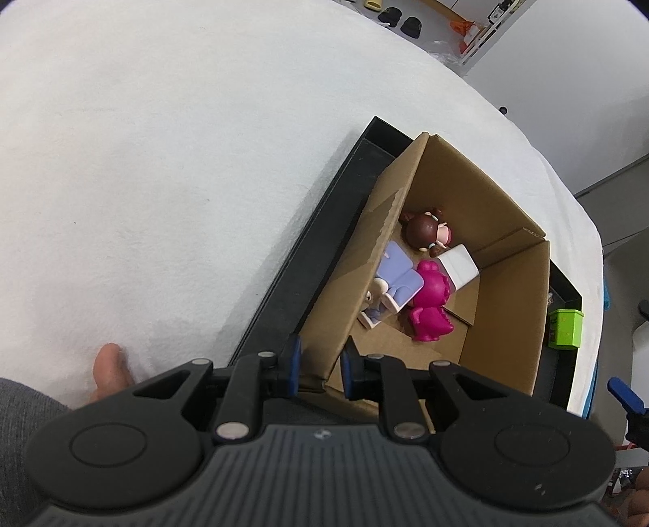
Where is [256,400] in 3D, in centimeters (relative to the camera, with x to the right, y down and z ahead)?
(-1.7, 3.3, 7.3)

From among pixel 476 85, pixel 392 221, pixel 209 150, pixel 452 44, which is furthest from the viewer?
pixel 452 44

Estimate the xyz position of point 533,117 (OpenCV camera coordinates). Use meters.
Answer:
(0.968, -0.705, 0.996)

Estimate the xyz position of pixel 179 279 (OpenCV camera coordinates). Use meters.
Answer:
(-0.101, 0.005, 0.201)

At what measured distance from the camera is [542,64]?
767 millimetres

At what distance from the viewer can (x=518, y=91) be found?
946mm

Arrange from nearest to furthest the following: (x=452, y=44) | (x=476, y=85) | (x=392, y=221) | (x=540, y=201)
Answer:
(x=392, y=221) → (x=540, y=201) → (x=476, y=85) → (x=452, y=44)

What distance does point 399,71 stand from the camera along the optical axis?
0.355 m

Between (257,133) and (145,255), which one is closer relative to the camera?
(145,255)

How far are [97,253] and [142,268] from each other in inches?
1.67

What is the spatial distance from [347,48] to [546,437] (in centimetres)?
45.3

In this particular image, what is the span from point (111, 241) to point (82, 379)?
10.7 centimetres

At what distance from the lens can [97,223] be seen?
0.190m

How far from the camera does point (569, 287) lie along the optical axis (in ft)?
1.047

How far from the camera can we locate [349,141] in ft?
0.930

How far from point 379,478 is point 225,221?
8.29 inches

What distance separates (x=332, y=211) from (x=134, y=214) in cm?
16.3

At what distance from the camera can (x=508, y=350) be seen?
19.2cm

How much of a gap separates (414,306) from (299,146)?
0.173 m

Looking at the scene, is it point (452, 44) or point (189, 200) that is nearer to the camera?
point (189, 200)

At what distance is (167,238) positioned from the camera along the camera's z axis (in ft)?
0.673

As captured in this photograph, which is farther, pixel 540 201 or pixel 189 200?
pixel 540 201

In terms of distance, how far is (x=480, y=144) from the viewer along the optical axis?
1.197ft
